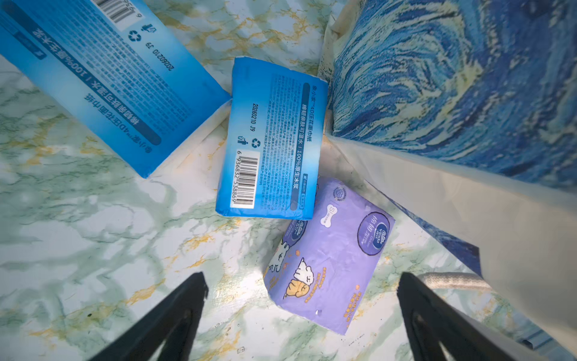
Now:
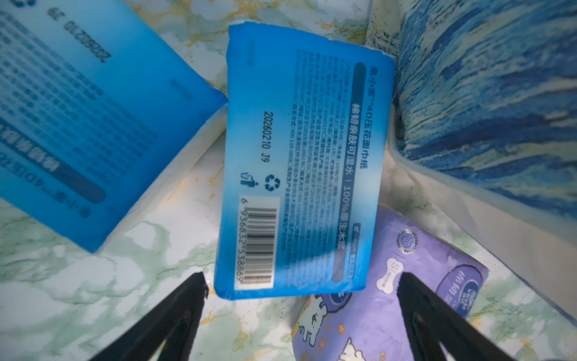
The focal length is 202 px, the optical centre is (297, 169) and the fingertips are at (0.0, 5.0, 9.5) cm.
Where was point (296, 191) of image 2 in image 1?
[269, 149]
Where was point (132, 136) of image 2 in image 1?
[180, 110]
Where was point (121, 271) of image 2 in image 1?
[137, 219]
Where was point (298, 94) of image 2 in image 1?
[272, 96]
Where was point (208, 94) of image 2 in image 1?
[221, 92]
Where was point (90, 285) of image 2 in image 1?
[112, 228]
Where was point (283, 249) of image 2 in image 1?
[261, 184]
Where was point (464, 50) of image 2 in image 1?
[354, 80]
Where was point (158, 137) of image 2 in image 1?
[193, 112]
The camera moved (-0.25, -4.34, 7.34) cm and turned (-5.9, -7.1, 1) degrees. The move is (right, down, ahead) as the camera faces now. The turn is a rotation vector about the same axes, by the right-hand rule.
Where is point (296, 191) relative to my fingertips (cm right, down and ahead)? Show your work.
Match in image 1: (269, 149)
Lens distortion: small
With the camera's turn undone = (269, 149) rotated by (5.9, 7.1, -1) degrees = (293, 128)
Shift in y = 128 - 191 = -63 px
Pixels from centre = 128 - 169 = -41 px
Depth = (focal length * move down - pixels from centre * move ahead) / shift = (202 * (-4.34) - (-41) * 7.34) / (-63) = (-876.68 - (-300.94)) / (-63) = -575.74 / (-63) = 9.1 cm
Right of the camera = (x - centre x) * depth / focal length = (296 - 297) * 9.1 / 202 = 0.0 cm
Down from the camera = (y - centre y) * depth / focal length = (191 - 169) * 9.1 / 202 = 1.0 cm
From the fingertips = (right, down, depth) - fingertips = (0.0, 1.0, 9.1) - (0.0, 5.0, 9.5) = (0.0, -4.0, -0.4) cm
Between the fingers? no
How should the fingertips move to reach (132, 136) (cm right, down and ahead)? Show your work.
Match in image 1: (180, 110)
Lens distortion: small
With the camera's turn undone = (180, 110) rotated by (5.9, 7.1, -1) degrees = (207, 93)
Shift in x = 207 - 132 = 75 px
Pixels from centre = 207 - 297 = -90 px
Depth = (focal length * move right - pixels from centre * move ahead) / shift = (202 * (-0.25) - (-90) * 7.34) / 75 = (-50.5 - (-660.6)) / 75 = 610.1 / 75 = 8.1 cm
Right of the camera = (x - centre x) * depth / focal length = (132 - 297) * 8.1 / 202 = -6.6 cm
Down from the camera = (y - centre y) * depth / focal length = (136 - 169) * 8.1 / 202 = -1.3 cm
From the fingertips = (right, down, depth) - fingertips = (-6.6, -1.3, 8.1) - (0.0, 5.0, 9.5) = (-6.6, -6.3, -1.4) cm
Between the fingers? no
